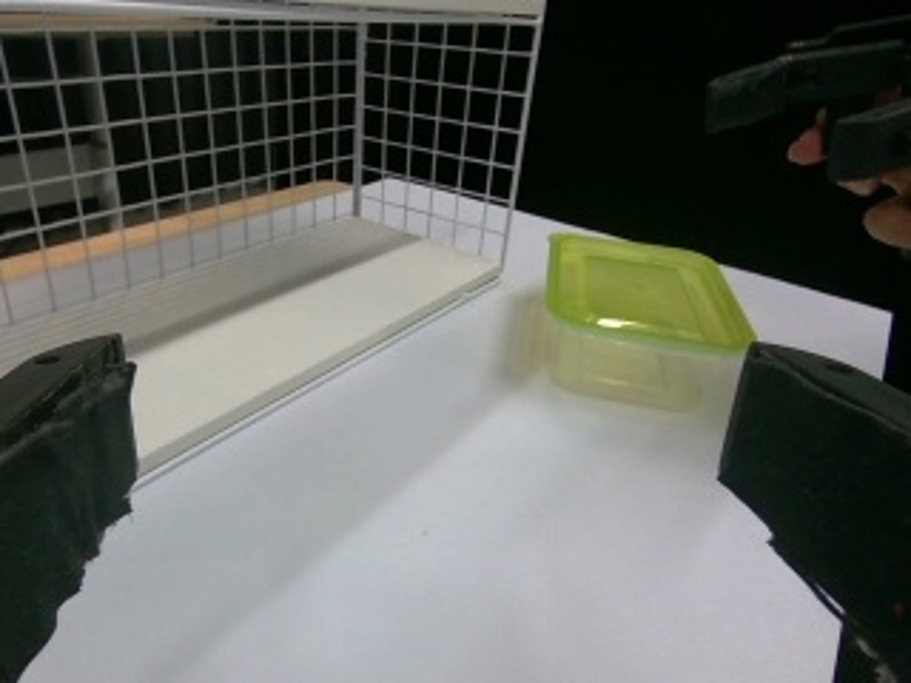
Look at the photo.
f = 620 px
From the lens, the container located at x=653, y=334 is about 31.9 cm away.
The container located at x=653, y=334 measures 10.4 cm across.
